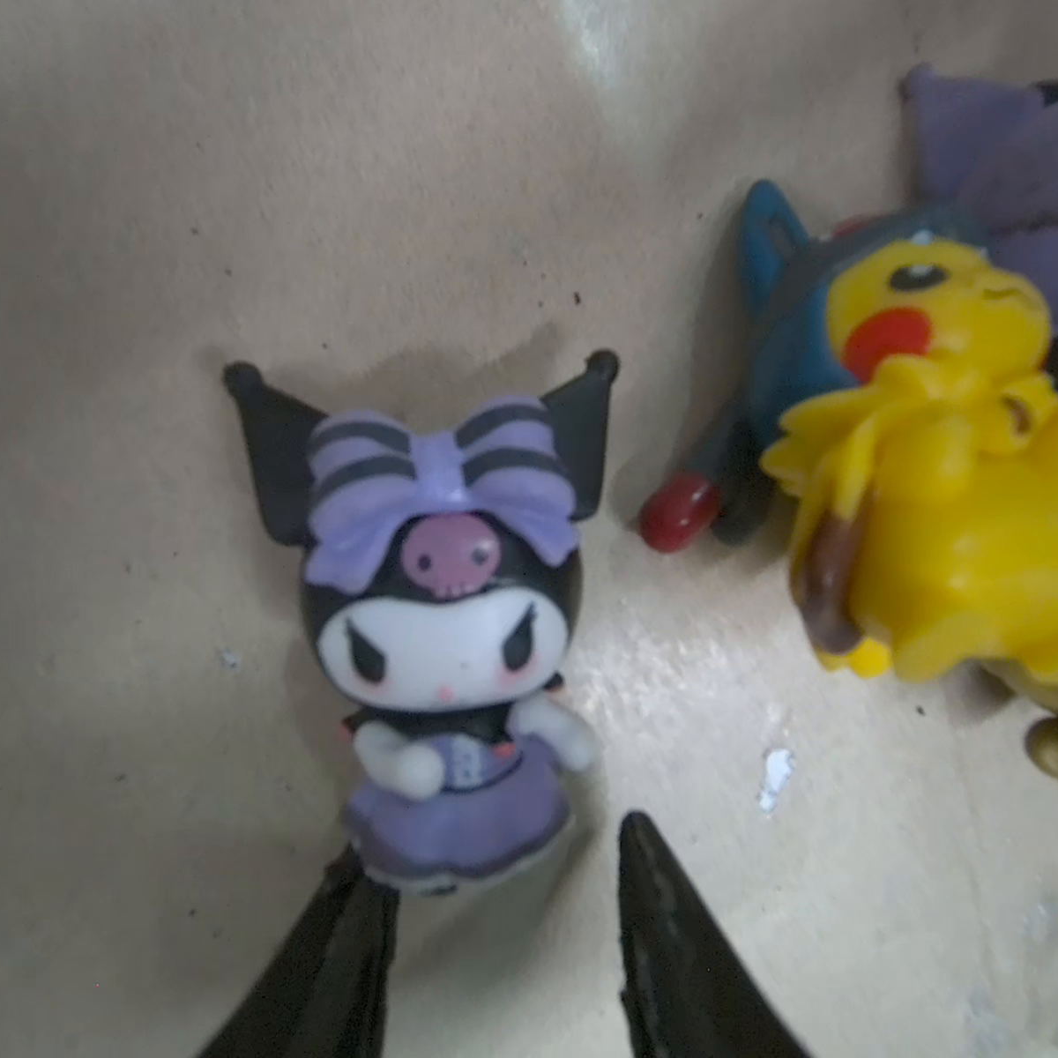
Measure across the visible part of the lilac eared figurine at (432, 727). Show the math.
True size ≈ 5.2 cm
Edge pixels: (423, 435), (438, 891)
Size in pixels = sqrt((438 - 423)^2 + (891 - 435)^2) = 456 px
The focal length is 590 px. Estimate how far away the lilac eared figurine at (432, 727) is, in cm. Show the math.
Depth = focal length * true size / size in pixels = 590 * 5.2 / 456 = 6.7 cm
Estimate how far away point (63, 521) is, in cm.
9.0
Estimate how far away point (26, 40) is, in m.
0.087
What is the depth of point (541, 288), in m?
0.099
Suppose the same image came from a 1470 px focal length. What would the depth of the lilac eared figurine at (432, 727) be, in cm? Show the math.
Depth = focal length * true size / size in pixels = 1470 * 5.2 / 456 = 16.8 cm
